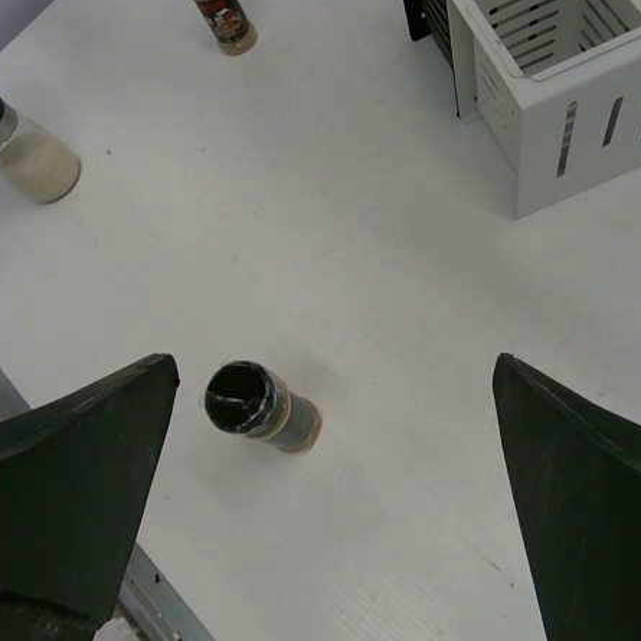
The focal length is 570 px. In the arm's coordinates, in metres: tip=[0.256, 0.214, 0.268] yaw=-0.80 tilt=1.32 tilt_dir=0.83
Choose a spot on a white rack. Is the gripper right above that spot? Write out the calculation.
White rack: pixel (617, 87)
Going straight down, the gripper lands at: (437, 482)
Error right in the image ≈ 0.129 m
Error up in the image ≈ 0.204 m
Image right, in the arm's axes = (cos(yaw), sin(yaw)) = (cos(-0.80), sin(-0.80)) = (0.697, -0.717)
Image up, in the arm's axes = (-sin(yaw), cos(yaw)) = (0.717, 0.697)
Move = error right × image right + error up × image up = 0.129 × (0.697, -0.717) + 0.204 × (0.717, 0.697) = (0.236, 0.050) m
Goal = tip + move = (0.256, 0.214) + (0.236, 0.050) = (0.492, 0.264) m
Length of the move = √(0.236² + 0.050²) = 0.241 m
Lined up (within 0.02 m)? 0.241 ≥ 0.02, so no
